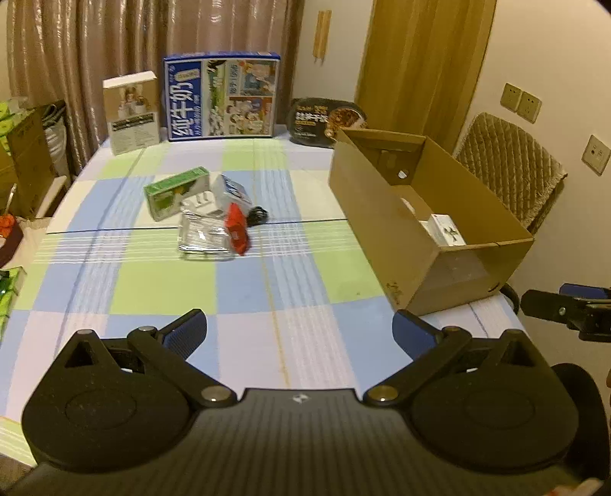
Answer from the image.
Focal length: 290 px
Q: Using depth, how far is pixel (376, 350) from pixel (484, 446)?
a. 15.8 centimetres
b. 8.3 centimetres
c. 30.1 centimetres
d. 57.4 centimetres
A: c
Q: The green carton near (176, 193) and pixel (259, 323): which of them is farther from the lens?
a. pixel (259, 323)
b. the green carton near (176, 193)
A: b
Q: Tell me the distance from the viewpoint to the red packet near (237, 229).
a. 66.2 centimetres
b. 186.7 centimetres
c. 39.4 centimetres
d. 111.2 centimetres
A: c
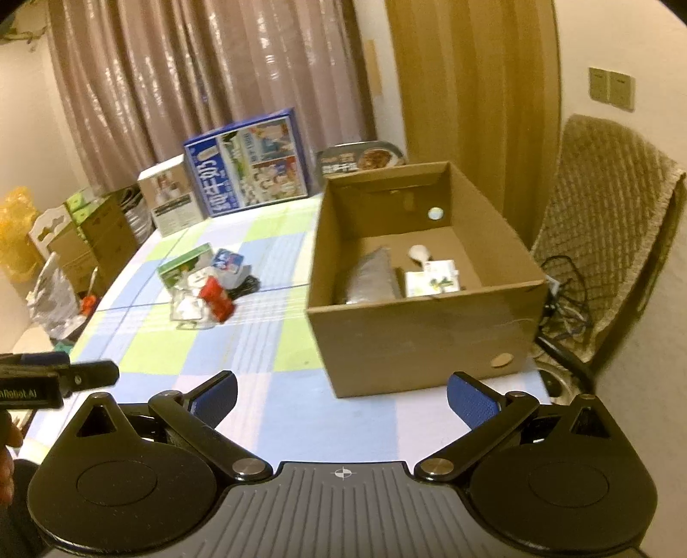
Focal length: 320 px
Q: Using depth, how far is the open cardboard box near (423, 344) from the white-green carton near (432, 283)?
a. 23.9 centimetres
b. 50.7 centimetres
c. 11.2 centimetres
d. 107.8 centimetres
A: c
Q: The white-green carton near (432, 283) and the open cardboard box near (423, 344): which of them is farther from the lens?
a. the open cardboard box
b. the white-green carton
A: b
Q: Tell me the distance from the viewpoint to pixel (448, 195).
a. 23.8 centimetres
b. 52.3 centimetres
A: b
